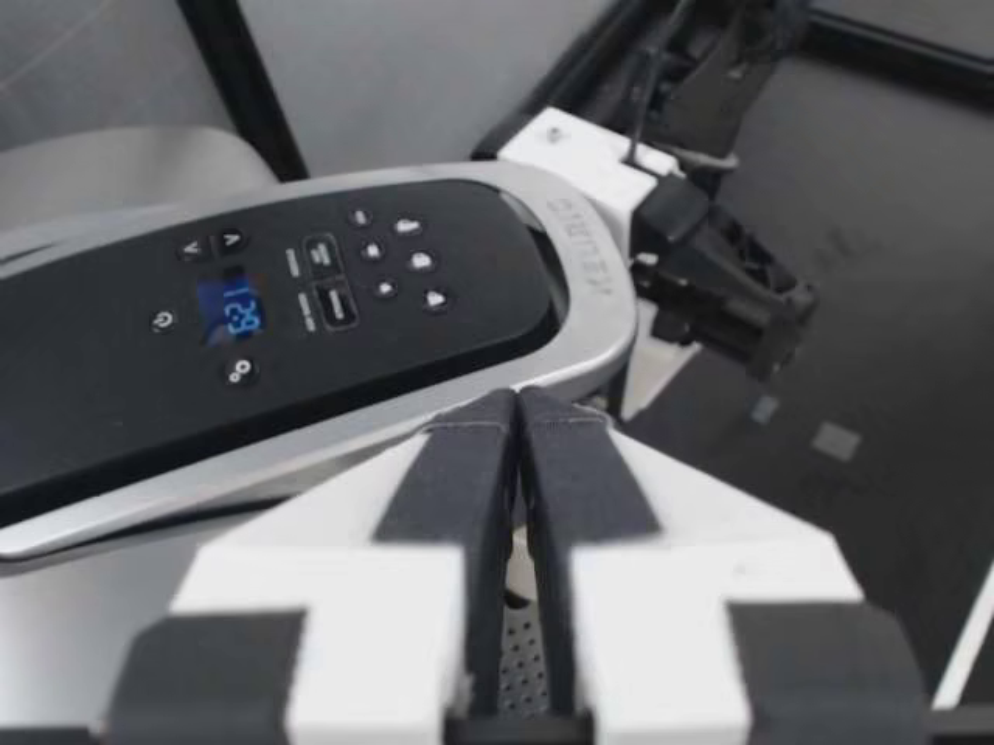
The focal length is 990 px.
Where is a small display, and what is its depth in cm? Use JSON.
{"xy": [233, 314], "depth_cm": 29.2}
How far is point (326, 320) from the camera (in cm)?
29.0
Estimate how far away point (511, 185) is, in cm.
33.6
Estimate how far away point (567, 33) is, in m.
0.730
